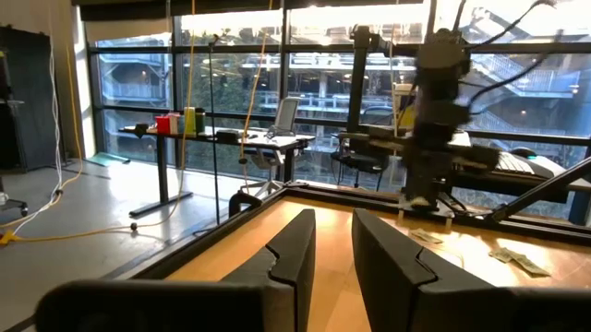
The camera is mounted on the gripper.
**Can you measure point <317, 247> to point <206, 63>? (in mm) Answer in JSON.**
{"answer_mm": 3743}

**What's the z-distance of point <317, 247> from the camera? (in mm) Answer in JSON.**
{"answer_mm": 561}

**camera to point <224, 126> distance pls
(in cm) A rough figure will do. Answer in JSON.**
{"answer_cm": 381}

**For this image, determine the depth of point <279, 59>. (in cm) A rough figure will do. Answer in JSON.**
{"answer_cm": 349}

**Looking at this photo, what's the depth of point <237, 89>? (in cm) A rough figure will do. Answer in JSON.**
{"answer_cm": 371}

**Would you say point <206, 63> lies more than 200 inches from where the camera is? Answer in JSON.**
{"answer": false}

